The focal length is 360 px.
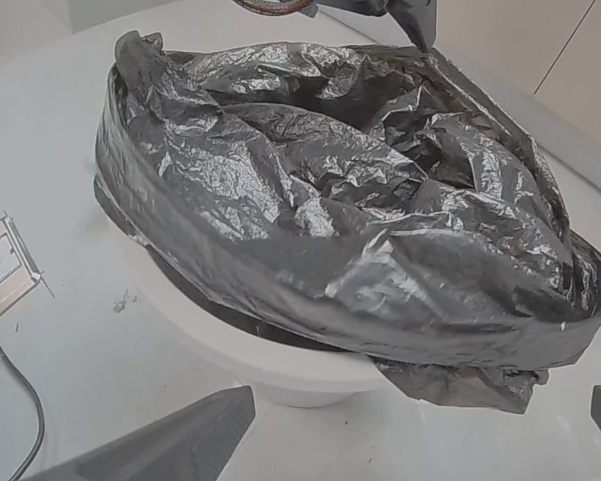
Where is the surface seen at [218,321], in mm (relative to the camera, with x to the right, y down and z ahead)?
(-31, 29, 134)

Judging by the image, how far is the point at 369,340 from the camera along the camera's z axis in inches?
4.45

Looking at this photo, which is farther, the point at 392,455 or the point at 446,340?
the point at 392,455

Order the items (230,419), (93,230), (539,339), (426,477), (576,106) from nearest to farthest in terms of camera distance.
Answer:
(230,419) → (539,339) → (426,477) → (93,230) → (576,106)

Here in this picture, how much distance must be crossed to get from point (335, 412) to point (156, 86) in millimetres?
316

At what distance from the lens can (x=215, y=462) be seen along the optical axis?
3.14 inches

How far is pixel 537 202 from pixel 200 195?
0.482 ft

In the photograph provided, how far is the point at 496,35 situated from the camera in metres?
0.517

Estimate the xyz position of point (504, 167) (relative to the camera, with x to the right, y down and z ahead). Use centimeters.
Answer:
(9.3, -3.4, 14.5)

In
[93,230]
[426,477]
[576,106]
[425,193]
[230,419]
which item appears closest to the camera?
[230,419]

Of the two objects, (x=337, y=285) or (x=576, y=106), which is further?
(x=576, y=106)

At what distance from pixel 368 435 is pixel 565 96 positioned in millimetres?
623

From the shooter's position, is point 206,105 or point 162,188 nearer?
point 162,188

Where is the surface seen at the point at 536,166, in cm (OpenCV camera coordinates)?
(12.8, -4.1, 16.7)

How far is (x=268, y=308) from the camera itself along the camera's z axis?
120mm

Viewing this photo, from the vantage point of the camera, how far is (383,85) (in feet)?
0.806

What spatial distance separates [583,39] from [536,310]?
23.43 inches

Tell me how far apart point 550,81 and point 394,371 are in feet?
2.079

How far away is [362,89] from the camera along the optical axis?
250 millimetres

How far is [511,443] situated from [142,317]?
414 millimetres

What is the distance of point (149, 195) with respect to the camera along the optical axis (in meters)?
0.129

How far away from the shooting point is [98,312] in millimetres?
376

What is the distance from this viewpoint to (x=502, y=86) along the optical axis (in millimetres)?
614
